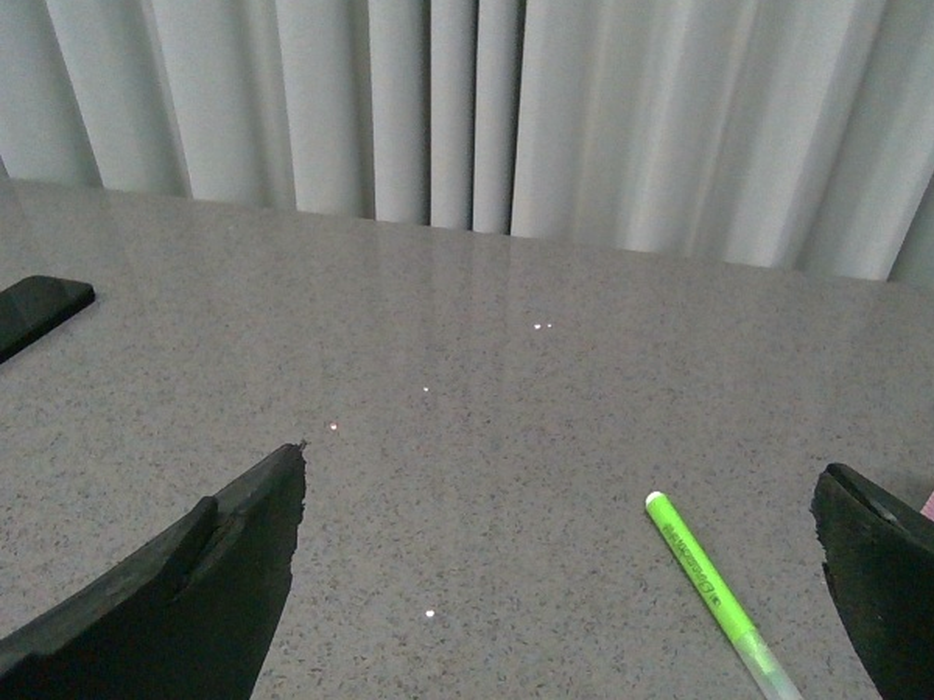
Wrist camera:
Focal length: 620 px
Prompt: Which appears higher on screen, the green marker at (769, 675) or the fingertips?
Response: The fingertips

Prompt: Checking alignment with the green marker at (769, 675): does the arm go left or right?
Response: Right

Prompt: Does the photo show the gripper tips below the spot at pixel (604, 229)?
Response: Yes

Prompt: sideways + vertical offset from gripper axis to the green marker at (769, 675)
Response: Right 12.1 cm, down 21.7 cm

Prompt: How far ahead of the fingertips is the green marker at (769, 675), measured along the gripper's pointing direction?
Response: 9.5 cm

